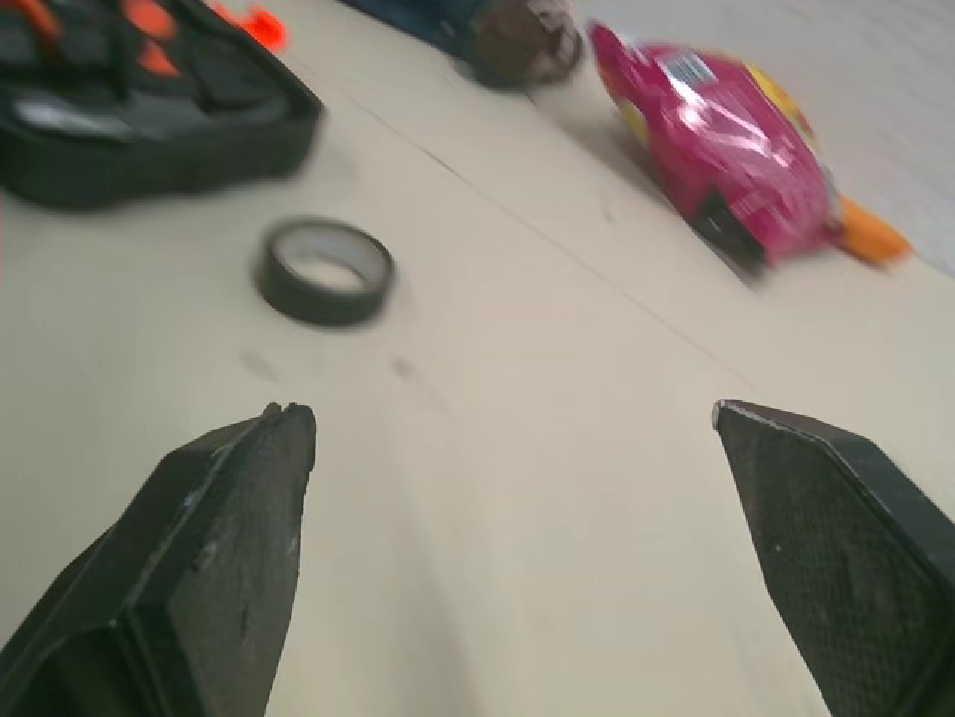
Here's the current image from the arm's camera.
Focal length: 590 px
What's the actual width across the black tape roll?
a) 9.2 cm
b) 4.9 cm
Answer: b
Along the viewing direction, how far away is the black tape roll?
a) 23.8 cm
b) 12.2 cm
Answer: a
